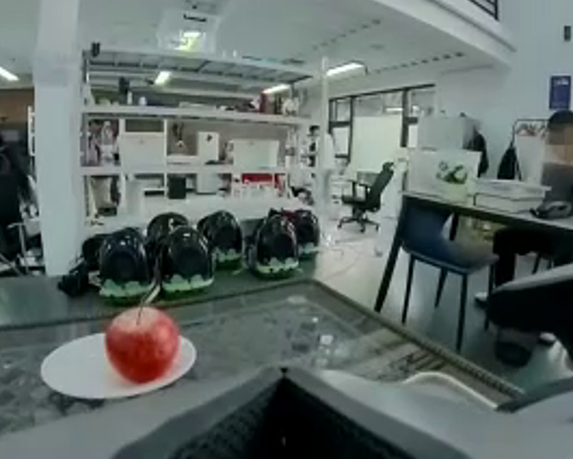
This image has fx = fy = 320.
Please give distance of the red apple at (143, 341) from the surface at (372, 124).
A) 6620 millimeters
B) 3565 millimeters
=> A
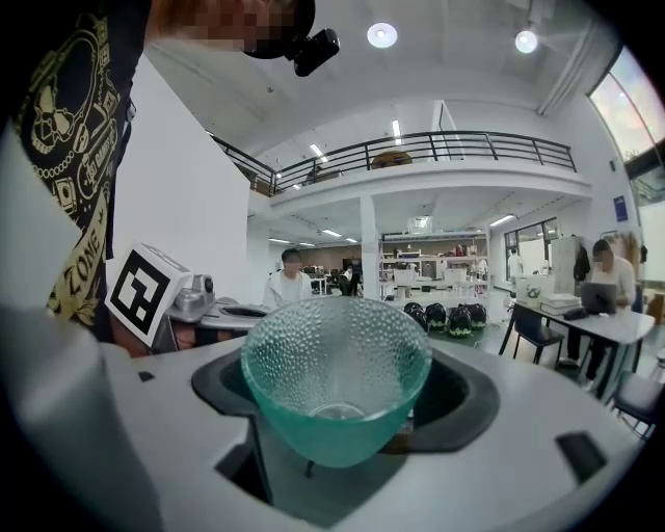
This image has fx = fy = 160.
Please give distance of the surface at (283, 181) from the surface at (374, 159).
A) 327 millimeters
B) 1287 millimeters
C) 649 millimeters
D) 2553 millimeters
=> D
